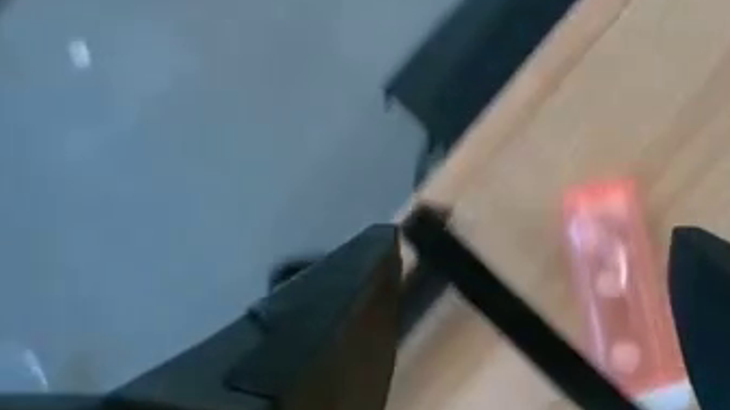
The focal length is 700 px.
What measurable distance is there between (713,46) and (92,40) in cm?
146.0

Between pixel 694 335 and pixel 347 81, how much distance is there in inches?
47.02

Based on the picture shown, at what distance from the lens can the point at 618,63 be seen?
0.650 feet

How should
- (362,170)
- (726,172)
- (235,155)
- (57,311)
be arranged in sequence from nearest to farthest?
(726,172) → (362,170) → (235,155) → (57,311)

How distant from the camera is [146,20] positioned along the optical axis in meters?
1.424

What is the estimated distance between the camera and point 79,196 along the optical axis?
4.776ft

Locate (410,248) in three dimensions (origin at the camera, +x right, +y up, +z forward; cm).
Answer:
(1.3, -1.2, 19.3)

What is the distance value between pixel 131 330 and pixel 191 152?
34.1cm

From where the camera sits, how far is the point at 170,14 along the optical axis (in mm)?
1403

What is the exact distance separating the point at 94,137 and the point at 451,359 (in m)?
1.239

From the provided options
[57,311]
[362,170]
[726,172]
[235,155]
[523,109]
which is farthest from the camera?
[57,311]

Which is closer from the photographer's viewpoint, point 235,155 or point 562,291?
point 562,291

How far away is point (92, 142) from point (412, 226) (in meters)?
1.372

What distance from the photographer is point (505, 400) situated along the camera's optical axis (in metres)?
0.357

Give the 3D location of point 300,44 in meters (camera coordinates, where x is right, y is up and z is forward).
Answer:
(-0.114, 0.294, 1.298)

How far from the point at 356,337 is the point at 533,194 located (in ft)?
0.450

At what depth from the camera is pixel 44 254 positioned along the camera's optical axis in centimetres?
147.7

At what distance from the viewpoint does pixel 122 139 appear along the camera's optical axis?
1427mm

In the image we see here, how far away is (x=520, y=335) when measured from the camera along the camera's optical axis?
188 millimetres

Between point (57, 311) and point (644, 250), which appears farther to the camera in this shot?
point (57, 311)

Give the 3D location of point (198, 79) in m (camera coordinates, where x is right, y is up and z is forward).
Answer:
(-0.306, 0.239, 1.372)

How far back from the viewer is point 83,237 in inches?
56.92

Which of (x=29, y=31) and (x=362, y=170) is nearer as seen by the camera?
(x=362, y=170)
